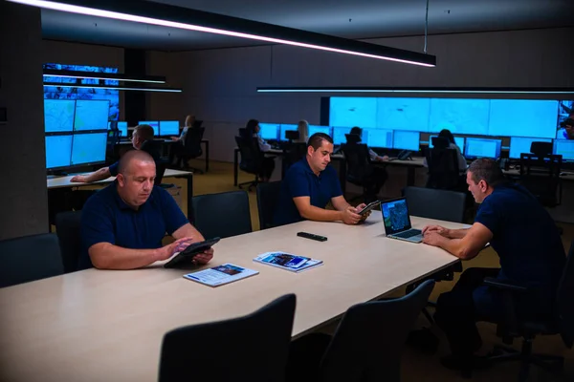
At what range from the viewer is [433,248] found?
128 inches

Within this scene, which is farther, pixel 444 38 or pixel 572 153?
pixel 444 38

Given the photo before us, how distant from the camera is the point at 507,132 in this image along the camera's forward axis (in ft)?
29.0

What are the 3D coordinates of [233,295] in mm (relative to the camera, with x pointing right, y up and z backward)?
(-226, -446, -2311)

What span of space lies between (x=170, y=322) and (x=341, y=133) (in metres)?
7.85

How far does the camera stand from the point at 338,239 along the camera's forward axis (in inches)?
134

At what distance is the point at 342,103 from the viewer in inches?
429

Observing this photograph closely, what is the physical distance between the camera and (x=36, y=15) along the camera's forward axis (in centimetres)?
432

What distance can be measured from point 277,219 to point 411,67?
6.50 meters

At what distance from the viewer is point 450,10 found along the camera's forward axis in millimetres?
6977

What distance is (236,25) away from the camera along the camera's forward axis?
2799 millimetres

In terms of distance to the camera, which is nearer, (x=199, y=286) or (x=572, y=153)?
(x=199, y=286)

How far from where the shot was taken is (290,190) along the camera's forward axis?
4031mm

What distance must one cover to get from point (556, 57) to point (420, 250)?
6.50 m

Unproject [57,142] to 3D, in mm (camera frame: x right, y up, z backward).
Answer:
(-2185, 461, -5172)

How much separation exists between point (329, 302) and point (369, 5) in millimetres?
5295

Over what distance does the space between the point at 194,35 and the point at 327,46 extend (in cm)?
765

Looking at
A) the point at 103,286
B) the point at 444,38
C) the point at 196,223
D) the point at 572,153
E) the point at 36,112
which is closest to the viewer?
the point at 103,286

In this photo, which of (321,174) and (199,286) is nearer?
(199,286)

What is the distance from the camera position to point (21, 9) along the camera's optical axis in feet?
13.9

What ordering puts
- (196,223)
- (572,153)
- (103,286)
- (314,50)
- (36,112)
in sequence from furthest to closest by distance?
(314,50), (572,153), (36,112), (196,223), (103,286)

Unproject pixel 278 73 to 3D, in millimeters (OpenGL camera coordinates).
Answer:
(-180, 2612, -11992)

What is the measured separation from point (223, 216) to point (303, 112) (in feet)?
26.1
